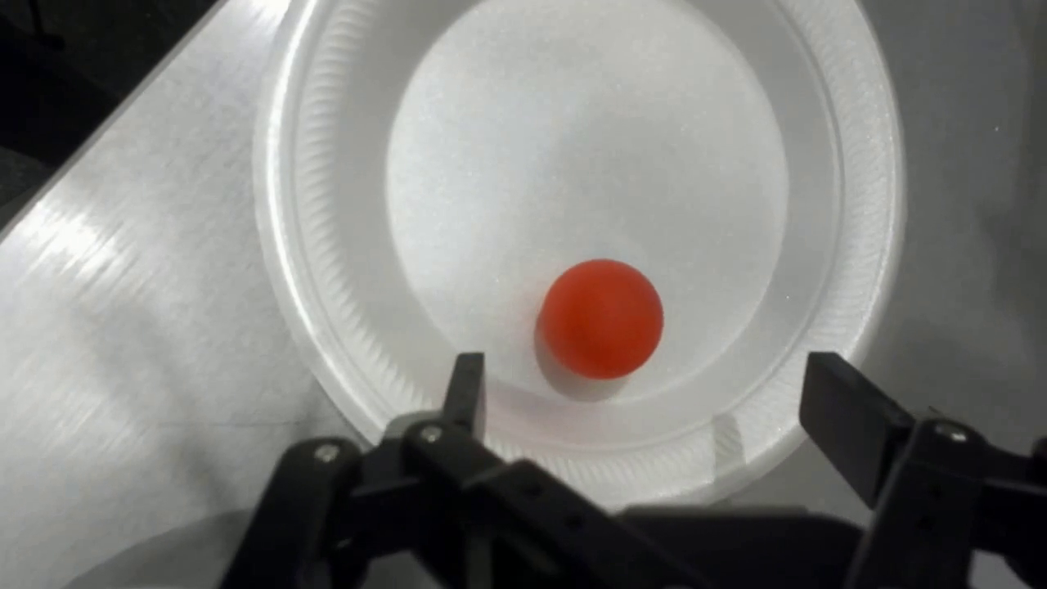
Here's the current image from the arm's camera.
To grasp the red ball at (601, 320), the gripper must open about 3.9cm.
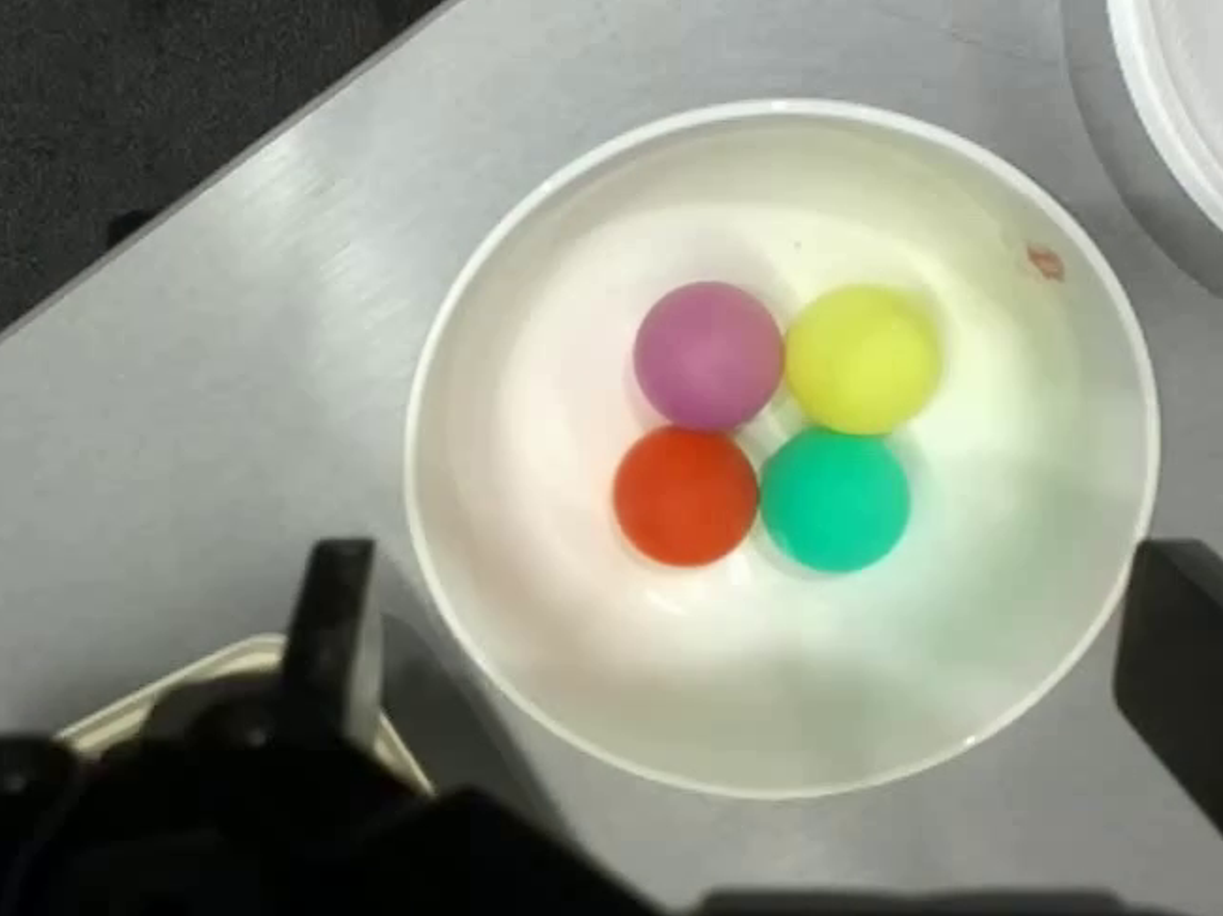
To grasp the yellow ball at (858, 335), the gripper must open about 4.0cm.
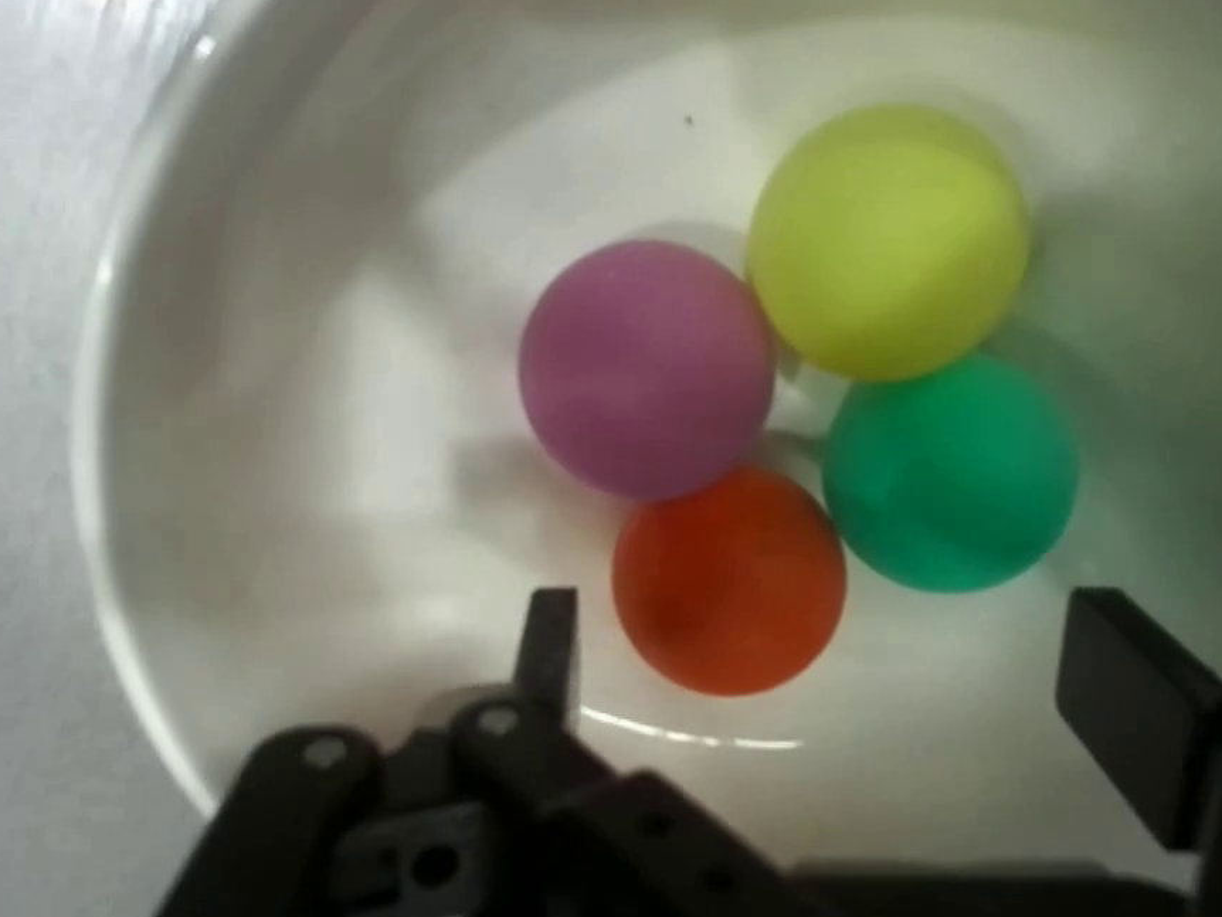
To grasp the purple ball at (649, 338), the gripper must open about 4.2cm.
